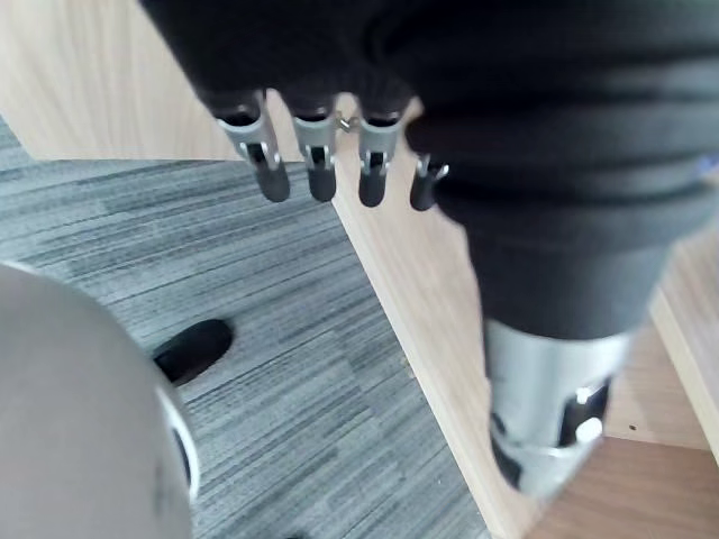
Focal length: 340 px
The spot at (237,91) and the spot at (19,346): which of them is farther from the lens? the spot at (19,346)
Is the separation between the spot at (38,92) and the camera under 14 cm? no
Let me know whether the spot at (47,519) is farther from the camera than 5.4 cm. yes
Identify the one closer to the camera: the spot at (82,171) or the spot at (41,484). the spot at (41,484)
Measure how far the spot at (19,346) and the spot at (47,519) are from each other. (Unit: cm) 6.1 cm
